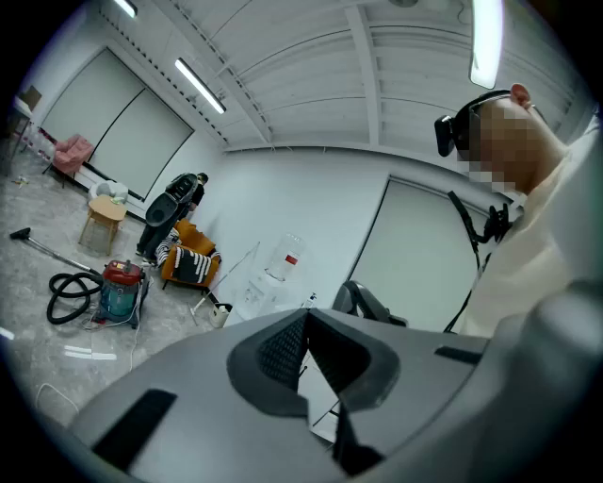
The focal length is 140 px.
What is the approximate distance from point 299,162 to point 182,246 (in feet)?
6.579

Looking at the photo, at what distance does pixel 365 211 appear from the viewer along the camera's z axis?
138.4cm

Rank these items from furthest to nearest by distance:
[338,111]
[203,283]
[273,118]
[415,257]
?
[273,118] > [203,283] > [338,111] > [415,257]

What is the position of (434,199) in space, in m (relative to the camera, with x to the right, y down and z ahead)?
(1.531, -0.476, 1.286)

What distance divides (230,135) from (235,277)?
341.2 cm

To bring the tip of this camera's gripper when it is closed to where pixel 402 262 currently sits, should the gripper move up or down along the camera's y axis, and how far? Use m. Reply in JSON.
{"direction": "down", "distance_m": 0.171}

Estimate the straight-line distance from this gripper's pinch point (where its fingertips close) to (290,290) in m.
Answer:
1.301

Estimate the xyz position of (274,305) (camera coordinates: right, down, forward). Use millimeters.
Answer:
(-265, 588, 1203)

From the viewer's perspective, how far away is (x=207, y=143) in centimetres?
287.5

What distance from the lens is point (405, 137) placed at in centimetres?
120.9

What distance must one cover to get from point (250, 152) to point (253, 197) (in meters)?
1.551

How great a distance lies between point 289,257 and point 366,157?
5.253 ft

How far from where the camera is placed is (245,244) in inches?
72.04

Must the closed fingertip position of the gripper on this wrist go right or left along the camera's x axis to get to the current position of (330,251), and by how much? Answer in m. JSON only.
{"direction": "right", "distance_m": 0.249}

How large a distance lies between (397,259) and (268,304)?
1285 mm

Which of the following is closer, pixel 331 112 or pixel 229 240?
pixel 331 112

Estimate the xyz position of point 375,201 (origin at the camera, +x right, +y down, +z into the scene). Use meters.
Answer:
(0.751, -0.408, 1.380)

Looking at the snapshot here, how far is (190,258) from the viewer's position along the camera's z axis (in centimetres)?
142.4

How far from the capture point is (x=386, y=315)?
0.172m

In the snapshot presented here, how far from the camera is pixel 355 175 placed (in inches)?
62.18

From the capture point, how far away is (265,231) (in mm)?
1779

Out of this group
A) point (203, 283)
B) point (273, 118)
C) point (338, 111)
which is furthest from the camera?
point (273, 118)

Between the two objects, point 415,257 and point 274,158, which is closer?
point 415,257

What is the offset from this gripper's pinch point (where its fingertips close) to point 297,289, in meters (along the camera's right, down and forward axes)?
(-0.075, 0.432, 1.253)

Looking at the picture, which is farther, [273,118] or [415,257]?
[273,118]

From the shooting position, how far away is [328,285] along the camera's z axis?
4.159 feet

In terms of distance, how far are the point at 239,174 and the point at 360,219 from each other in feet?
8.223
